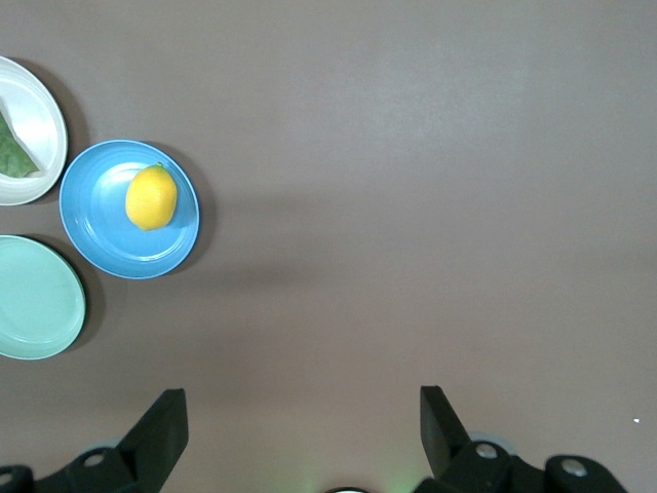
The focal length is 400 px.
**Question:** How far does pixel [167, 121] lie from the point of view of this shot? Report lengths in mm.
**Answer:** In this image, the depth of pixel [167, 121] is roughly 556 millimetres.

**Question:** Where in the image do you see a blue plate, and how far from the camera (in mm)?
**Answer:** [98, 220], 578 millimetres

